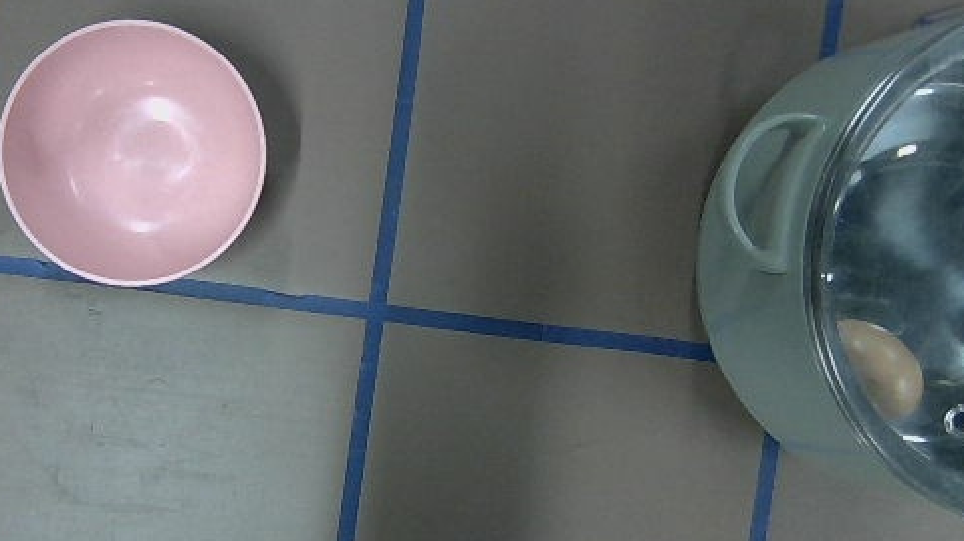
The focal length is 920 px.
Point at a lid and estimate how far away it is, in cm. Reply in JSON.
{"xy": [903, 209], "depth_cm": 50.1}
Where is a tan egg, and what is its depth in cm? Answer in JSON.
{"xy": [885, 365], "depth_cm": 49.6}
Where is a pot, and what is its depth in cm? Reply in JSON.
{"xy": [863, 331], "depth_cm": 49.9}
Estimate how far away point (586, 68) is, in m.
0.532
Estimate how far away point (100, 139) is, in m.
0.512
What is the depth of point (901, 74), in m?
0.410
